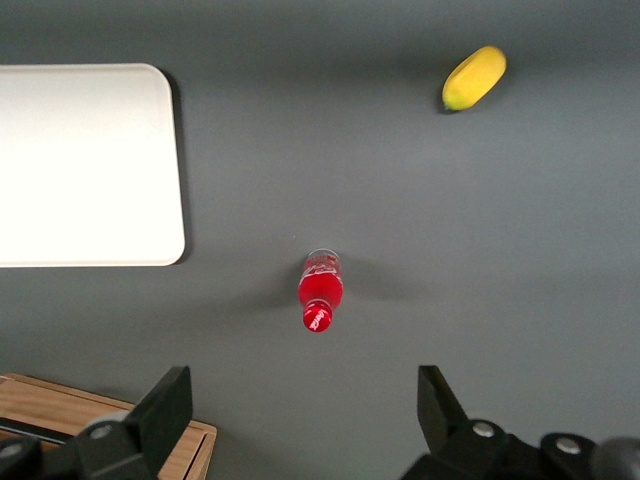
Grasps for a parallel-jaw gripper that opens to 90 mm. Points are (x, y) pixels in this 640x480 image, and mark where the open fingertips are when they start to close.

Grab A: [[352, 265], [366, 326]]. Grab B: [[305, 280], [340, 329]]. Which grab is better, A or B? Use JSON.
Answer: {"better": "B", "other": "misses"}

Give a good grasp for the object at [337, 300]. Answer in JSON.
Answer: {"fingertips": [[284, 311], [350, 300]]}

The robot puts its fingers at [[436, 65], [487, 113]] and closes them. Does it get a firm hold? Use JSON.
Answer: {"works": true}

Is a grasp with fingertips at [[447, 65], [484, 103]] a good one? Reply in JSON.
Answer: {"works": true}

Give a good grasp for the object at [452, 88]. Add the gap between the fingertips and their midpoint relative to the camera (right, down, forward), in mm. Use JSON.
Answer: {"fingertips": [[451, 61], [487, 99]], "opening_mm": 66, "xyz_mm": [181, -200, 478]}

